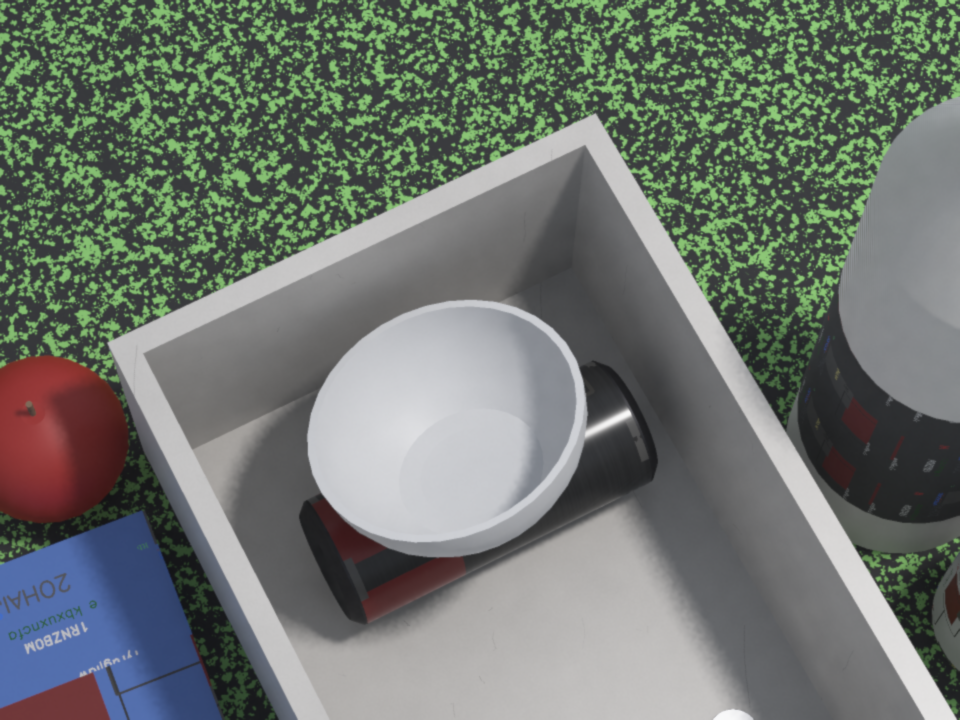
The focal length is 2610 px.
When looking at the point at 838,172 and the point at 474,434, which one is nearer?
the point at 474,434

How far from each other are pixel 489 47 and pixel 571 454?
25.4 centimetres

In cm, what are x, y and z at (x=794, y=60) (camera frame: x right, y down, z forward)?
(13.5, -12.8, 111.8)

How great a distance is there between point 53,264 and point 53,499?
0.408ft

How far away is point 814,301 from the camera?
107.9 cm

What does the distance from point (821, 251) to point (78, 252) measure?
0.309 metres

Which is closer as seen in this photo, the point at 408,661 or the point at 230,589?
the point at 230,589

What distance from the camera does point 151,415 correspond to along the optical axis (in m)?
0.930

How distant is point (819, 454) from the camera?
996 millimetres

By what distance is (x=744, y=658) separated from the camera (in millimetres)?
1021

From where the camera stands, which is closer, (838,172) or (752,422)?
(752,422)

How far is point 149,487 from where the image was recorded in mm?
1047

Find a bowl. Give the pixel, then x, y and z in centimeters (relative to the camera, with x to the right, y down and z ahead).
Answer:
(449, 428), at (-1.2, 2.6, 99.6)

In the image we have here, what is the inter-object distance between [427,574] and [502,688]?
0.059 metres

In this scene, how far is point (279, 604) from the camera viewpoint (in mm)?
1027

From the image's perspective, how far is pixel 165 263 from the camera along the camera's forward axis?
1081 millimetres

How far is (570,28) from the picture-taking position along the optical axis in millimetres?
1123

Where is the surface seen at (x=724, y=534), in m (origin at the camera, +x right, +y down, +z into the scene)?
(0.097, 0.069, 1.039)
